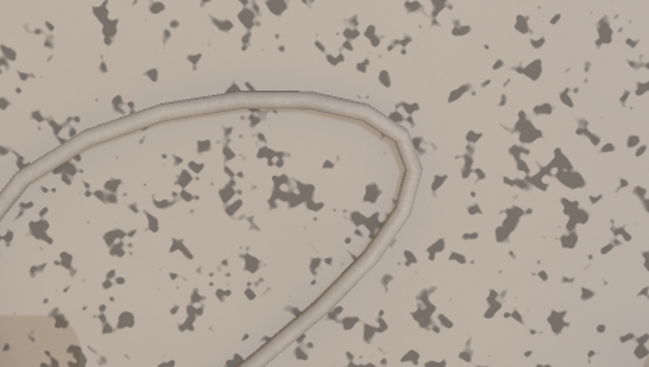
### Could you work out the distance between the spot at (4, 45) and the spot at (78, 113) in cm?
2.2 centimetres

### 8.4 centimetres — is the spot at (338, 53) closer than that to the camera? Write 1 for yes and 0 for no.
0

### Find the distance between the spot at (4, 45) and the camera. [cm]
17.9 centimetres

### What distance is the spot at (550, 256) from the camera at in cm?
19.5 centimetres

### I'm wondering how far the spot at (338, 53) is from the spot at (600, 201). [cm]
6.8 centimetres

